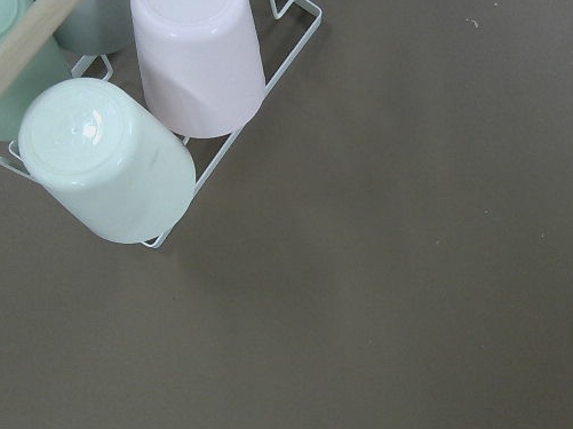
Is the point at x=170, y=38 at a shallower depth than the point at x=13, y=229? yes
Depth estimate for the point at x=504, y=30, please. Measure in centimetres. 43.0 cm
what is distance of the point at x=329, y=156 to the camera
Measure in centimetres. 41.2 cm
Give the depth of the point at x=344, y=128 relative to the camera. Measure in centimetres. 41.5 cm
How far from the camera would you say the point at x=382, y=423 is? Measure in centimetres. 38.4 cm
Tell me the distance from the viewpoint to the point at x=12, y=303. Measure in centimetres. 39.1 cm
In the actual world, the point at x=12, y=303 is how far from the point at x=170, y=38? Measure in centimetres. 24.5 cm
